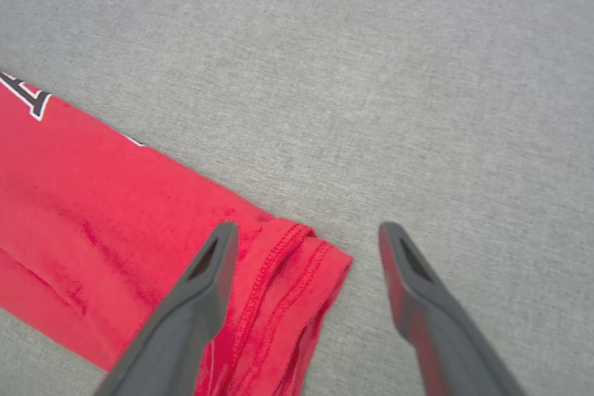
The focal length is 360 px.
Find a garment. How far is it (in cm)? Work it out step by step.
Pixel: (55, 213)
Edge pixels: (25, 321), (128, 138)
Size in the image = √((128 − 25)² + (321 − 138)²) = 210 px
True size ≈ 12.9 cm
Depth = focal length × true size / size in the image = 360 × 12.9 / 210 = 22.1 cm
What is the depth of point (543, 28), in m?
0.253
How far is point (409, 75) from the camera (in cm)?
24.2
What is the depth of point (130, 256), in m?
0.211
